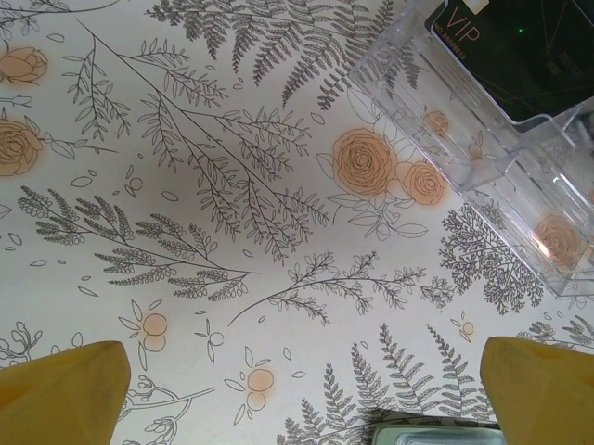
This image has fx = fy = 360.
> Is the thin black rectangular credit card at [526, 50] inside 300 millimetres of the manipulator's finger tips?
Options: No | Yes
Yes
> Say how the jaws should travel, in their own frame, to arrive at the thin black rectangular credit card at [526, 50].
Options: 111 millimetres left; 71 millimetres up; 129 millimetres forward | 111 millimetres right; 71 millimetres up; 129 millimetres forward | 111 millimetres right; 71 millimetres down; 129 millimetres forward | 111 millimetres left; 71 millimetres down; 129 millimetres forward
111 millimetres right; 71 millimetres up; 129 millimetres forward
